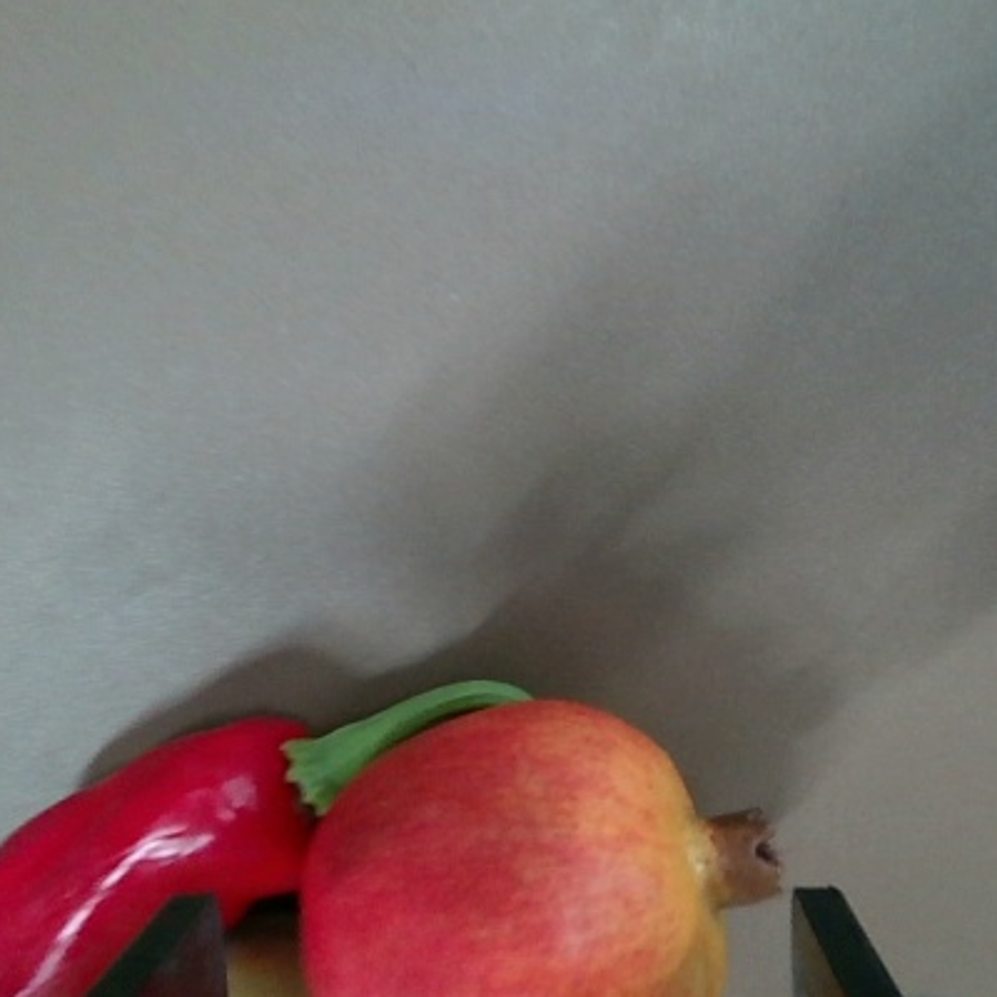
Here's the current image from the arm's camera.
Does nudging the pomegranate at x=514, y=913 toward the right edge of the picture mean closing in on the chili at x=95, y=888 sideways? -> No.
After rotating the image 180 degrees, does the chili at x=95, y=888 appear to the left of the pomegranate at x=514, y=913? -> No.
